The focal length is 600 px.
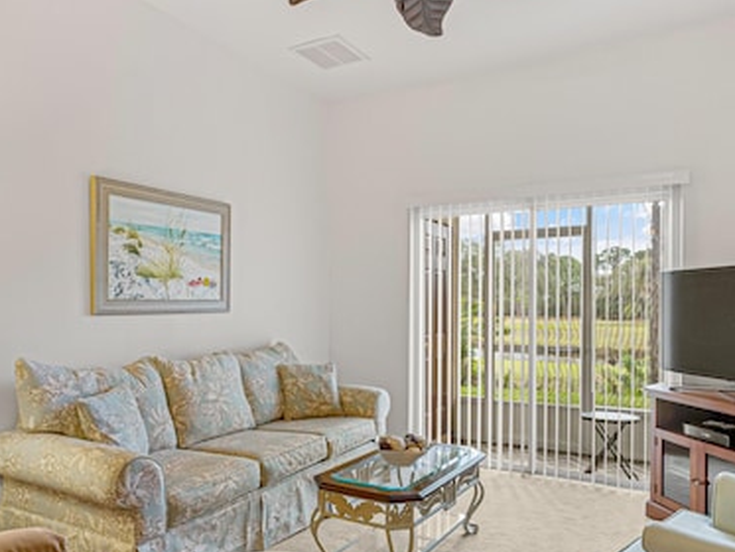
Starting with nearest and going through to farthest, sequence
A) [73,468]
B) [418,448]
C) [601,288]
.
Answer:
[73,468]
[418,448]
[601,288]

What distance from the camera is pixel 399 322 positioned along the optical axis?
16.5 ft

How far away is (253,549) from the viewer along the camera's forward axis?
2997 millimetres

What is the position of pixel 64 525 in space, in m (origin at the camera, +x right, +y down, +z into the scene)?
(-1.31, 1.08, 2.50)

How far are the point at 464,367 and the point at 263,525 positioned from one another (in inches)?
91.9

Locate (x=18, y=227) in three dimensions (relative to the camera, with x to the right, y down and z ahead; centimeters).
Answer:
(-175, -24, 297)

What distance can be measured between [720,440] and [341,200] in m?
3.40

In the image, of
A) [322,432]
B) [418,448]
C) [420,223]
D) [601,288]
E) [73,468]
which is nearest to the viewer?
[73,468]

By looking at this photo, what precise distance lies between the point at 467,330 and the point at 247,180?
2093 millimetres

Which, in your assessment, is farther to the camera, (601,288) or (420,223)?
(420,223)

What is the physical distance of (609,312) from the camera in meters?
4.24

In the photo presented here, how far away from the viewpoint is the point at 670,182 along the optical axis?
13.3ft

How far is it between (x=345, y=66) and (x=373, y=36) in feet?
1.77

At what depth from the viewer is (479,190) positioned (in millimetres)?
4731

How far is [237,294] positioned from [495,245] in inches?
80.0

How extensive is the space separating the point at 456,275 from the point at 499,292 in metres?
0.42

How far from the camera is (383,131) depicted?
519 centimetres

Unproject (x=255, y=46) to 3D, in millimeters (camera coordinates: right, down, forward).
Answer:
(-789, -1599, 4257)

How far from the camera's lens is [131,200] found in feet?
11.5

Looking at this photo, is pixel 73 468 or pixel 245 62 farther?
pixel 245 62

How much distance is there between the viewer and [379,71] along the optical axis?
15.5ft

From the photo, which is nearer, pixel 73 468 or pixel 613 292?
pixel 73 468

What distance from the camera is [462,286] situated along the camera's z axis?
4.87 m
